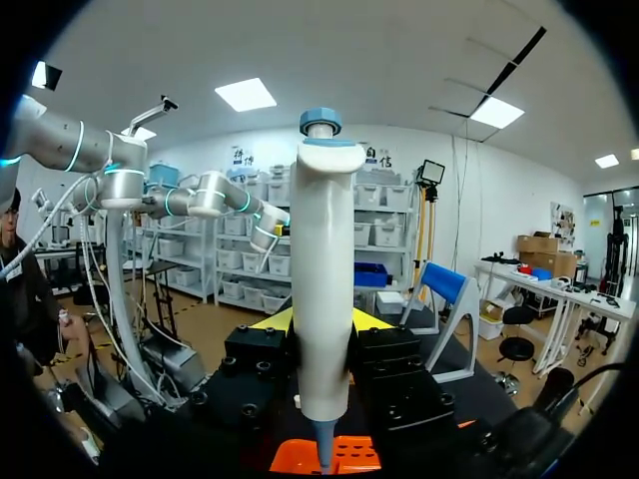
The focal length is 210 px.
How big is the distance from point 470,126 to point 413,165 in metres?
1.089

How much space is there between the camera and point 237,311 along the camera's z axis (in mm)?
2374

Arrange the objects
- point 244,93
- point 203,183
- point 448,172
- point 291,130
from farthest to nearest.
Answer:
1. point 291,130
2. point 448,172
3. point 244,93
4. point 203,183

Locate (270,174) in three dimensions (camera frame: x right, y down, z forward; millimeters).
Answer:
(-632, -698, 2351)

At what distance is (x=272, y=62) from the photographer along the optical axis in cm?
146.2

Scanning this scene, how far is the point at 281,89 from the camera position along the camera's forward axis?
76.27 inches

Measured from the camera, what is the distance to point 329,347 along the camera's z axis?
0.075 metres

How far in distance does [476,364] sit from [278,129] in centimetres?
334.2

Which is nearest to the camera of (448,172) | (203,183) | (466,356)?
(466,356)

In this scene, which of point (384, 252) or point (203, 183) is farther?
point (384, 252)

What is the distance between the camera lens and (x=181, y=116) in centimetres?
220.8

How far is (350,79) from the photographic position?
172.0 centimetres

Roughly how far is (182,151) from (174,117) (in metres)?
1.085

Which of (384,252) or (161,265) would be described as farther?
(384,252)

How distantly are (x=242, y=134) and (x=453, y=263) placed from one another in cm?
373.6

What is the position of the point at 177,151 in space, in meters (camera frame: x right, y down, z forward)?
(-2.874, -1.614, 3.160)

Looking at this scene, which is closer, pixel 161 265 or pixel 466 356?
pixel 466 356

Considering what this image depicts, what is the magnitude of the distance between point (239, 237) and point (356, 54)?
2.316 meters

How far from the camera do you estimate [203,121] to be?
2.490m

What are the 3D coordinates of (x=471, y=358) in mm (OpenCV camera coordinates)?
(362, 307, 351)

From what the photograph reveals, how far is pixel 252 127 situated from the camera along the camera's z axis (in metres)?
2.868

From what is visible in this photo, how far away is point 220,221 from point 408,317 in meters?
2.643

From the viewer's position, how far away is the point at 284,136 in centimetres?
284.6
